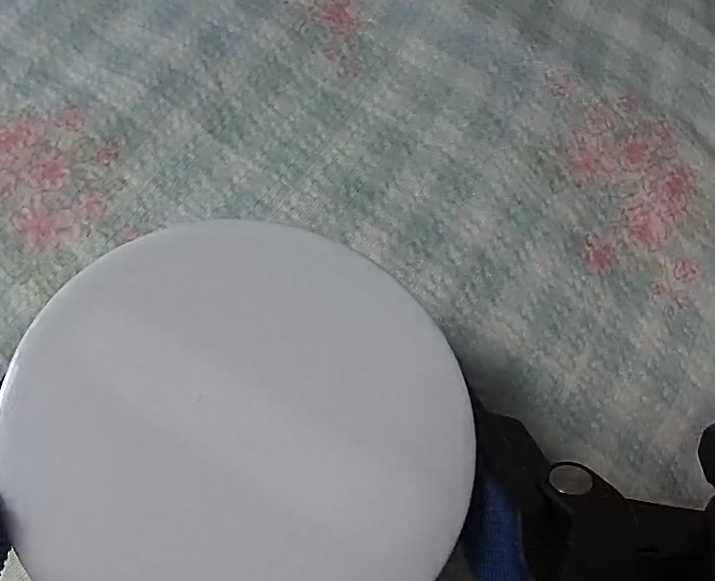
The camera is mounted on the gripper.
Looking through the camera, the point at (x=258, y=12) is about 15.5 cm away.
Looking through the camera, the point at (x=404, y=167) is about 14.7 cm away.
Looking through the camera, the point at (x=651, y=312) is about 14.5 cm away.
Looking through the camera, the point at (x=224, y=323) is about 8.3 cm away.
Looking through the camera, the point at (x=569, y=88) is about 16.0 cm away.
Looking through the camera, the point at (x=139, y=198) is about 13.4 cm away.
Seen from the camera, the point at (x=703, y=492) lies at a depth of 13.3 cm.
